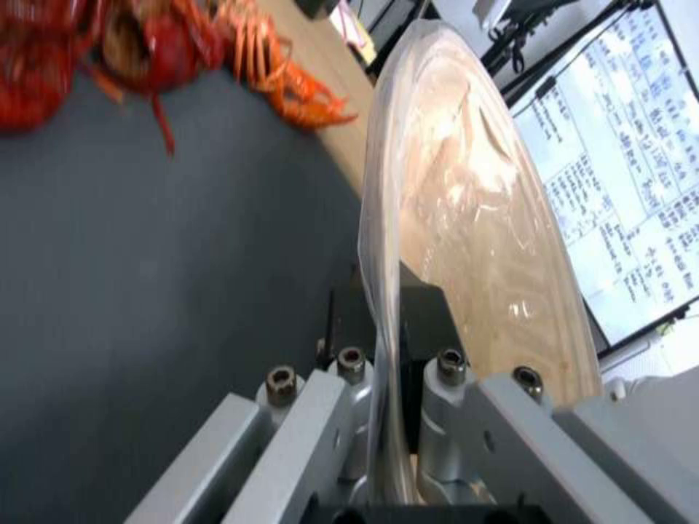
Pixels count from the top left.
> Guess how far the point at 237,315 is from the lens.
Somewhere near 14 centimetres.
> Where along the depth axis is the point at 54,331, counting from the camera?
Estimated at 9 centimetres.
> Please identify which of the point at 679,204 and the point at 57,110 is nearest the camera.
Pretty sure it's the point at 57,110.
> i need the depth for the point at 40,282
Maybe 9 centimetres.
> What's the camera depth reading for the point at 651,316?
231 centimetres or so.
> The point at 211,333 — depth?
Estimated at 13 centimetres.
